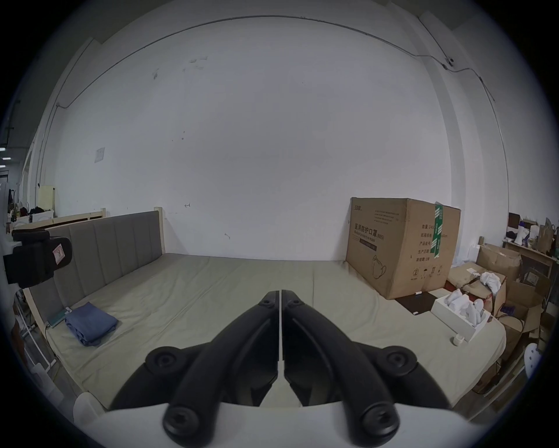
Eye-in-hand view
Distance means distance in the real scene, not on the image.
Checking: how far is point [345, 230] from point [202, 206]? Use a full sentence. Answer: From point [345, 230] to point [202, 206] it is 110.2 cm.
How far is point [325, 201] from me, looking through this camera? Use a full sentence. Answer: From where the picture was taken, point [325, 201] is about 117.4 cm away.
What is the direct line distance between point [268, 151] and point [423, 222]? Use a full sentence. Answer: The direct distance between point [268, 151] and point [423, 222] works out to 105.5 cm.
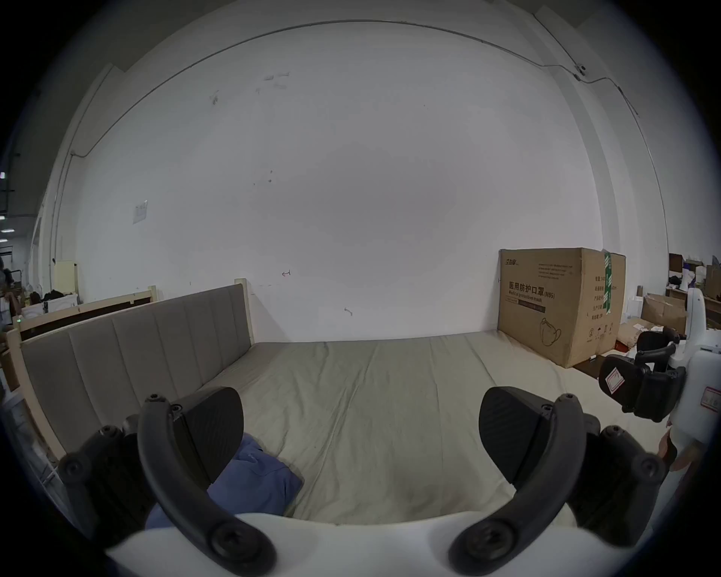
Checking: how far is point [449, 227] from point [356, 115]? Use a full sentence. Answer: From point [449, 227] to point [356, 115] it is 87.0 cm.
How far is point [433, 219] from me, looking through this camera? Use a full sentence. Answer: From where the picture was taken, point [433, 219] is about 108.5 cm away.
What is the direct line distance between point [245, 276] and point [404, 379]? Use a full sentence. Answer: The direct distance between point [245, 276] and point [404, 379] works out to 100.0 cm.
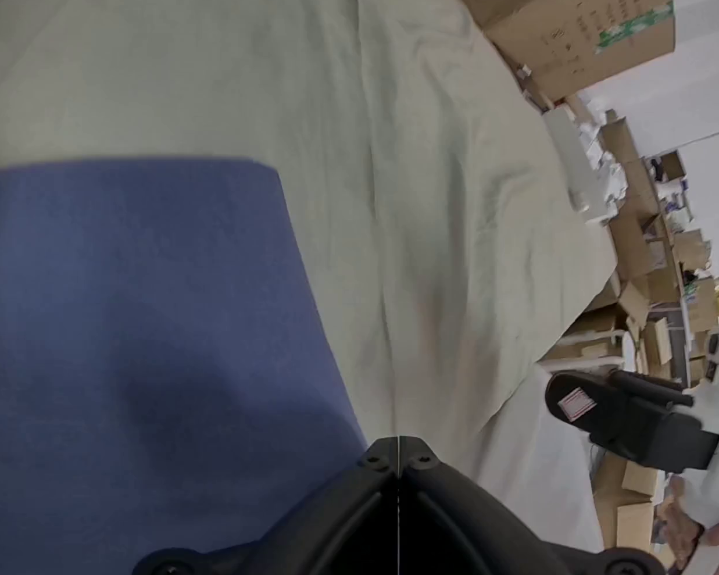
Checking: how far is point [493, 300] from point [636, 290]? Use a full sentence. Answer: From point [493, 300] to point [636, 290] it is 145.0 cm.
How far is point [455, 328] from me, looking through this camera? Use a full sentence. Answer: From where the picture was taken, point [455, 328] is about 21.0 cm away.
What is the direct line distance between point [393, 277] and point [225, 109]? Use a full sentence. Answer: The direct distance between point [393, 277] and point [225, 109] works out to 12.7 cm.
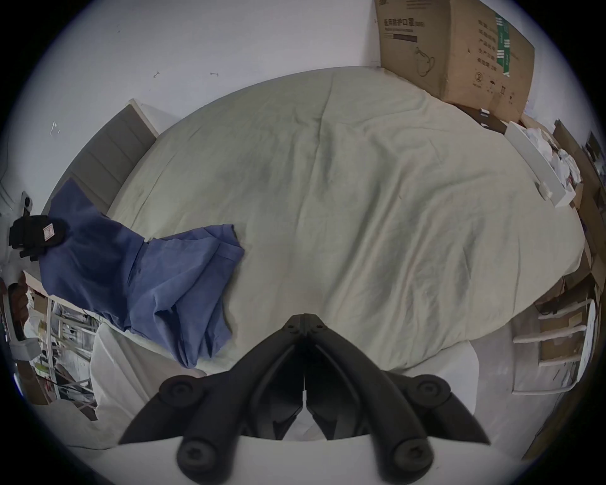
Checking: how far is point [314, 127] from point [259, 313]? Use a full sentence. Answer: From point [314, 127] to point [259, 313] it is 34.7 cm.
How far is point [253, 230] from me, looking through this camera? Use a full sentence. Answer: From where the picture was taken, point [253, 230] is about 22.9 cm away.
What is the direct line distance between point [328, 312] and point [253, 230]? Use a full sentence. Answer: The direct distance between point [328, 312] and point [253, 230] works out to 13.8 cm.
